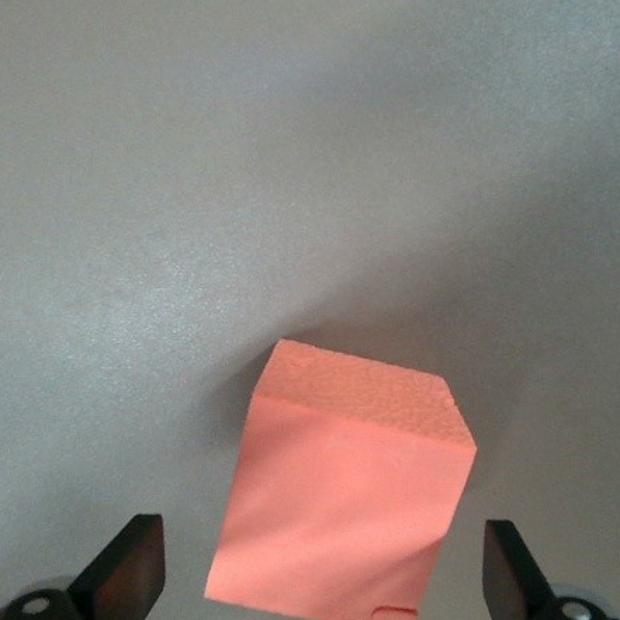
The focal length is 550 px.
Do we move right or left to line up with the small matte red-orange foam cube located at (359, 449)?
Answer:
right
